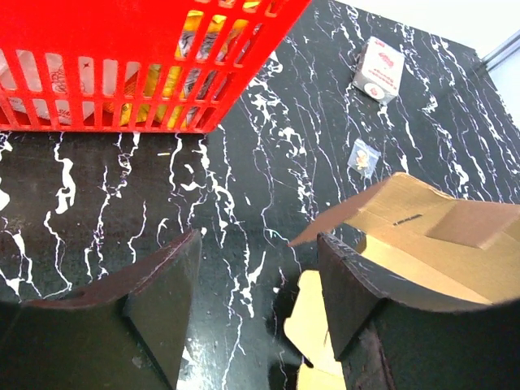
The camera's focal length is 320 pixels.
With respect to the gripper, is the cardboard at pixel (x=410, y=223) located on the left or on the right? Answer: Right
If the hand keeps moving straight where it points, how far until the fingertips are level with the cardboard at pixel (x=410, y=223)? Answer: 7.2 centimetres
